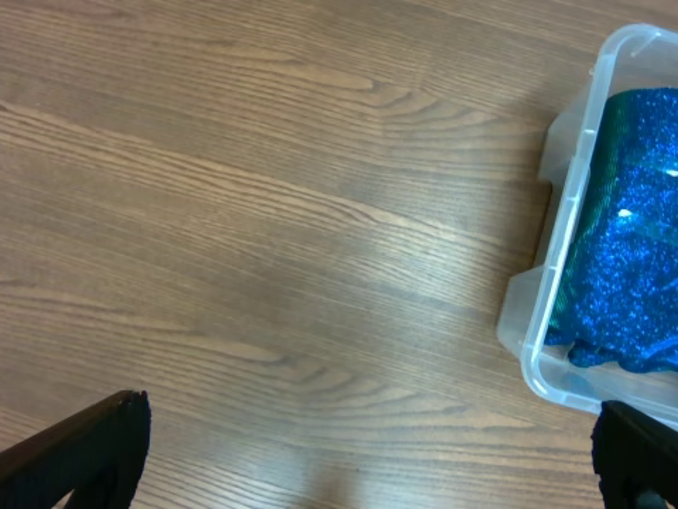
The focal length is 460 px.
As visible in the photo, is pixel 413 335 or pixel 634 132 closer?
pixel 634 132

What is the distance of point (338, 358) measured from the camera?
448 millimetres

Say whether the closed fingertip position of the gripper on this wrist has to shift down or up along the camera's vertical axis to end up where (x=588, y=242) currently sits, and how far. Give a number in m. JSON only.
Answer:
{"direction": "up", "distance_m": 0.043}

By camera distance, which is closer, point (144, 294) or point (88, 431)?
point (88, 431)

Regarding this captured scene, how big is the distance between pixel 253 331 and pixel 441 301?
0.186 m

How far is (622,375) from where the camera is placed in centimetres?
41.2

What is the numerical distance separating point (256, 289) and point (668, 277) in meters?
0.350

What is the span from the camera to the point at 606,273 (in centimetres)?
31.8

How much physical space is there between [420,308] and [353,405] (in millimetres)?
113

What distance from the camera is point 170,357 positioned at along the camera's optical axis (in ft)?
1.501

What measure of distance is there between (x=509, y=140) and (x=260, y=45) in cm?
26.8

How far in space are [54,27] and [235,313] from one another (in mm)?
344

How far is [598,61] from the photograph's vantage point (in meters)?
0.319

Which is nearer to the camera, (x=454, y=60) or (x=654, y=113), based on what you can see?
(x=654, y=113)

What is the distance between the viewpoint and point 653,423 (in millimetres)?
75

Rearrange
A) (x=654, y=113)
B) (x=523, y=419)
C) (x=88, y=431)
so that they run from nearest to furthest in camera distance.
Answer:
(x=88, y=431) → (x=654, y=113) → (x=523, y=419)

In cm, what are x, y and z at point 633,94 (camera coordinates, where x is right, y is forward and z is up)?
(21.5, 31.9, 11.7)

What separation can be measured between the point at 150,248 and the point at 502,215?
349 mm

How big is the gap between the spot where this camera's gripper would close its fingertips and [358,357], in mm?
359

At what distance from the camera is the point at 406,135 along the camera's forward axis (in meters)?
0.456

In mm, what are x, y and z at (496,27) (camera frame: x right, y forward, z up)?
(162, 457, 232)

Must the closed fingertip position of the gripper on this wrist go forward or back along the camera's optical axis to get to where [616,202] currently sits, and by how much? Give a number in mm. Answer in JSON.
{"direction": "forward", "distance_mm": 219}

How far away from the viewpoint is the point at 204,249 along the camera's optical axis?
46.1cm

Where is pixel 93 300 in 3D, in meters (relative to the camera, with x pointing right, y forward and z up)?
(-0.239, 0.465, -0.045)

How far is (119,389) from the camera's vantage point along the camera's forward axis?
0.458 metres

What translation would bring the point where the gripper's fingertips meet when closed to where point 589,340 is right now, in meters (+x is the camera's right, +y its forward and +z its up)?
(0.182, 0.235, -0.030)

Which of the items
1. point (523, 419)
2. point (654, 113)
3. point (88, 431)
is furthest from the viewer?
point (523, 419)
